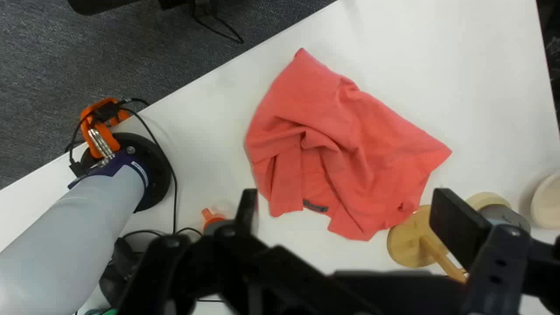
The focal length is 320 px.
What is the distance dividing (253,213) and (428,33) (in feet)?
1.915

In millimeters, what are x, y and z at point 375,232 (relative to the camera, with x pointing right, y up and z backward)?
(205, -161, -700)

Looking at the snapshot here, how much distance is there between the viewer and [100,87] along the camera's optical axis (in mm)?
1259

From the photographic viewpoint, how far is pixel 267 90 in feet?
1.931

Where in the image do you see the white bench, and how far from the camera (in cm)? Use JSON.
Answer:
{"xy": [481, 78], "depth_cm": 62.3}

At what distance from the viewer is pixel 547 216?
2.442ft

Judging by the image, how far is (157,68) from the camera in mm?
1253

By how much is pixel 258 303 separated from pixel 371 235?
2.127ft

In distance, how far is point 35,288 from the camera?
29.0cm

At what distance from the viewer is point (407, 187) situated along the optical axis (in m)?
0.654

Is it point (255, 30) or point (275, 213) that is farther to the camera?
point (255, 30)

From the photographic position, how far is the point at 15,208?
609mm

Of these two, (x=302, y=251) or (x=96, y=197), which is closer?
(x=96, y=197)

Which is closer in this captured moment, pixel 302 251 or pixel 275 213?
pixel 275 213

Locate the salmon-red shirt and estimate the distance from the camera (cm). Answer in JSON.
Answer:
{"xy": [346, 144], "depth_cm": 59.1}

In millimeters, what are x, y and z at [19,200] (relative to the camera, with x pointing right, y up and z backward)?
(-492, -78, -604)

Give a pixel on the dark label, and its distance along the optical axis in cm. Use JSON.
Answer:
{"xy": [314, 207], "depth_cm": 67.4}

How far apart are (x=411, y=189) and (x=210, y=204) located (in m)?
0.412

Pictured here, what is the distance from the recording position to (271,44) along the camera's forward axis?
561 millimetres

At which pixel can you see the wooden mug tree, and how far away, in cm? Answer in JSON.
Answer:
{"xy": [404, 243], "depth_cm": 71.6}

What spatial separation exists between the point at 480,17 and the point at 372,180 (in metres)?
0.356
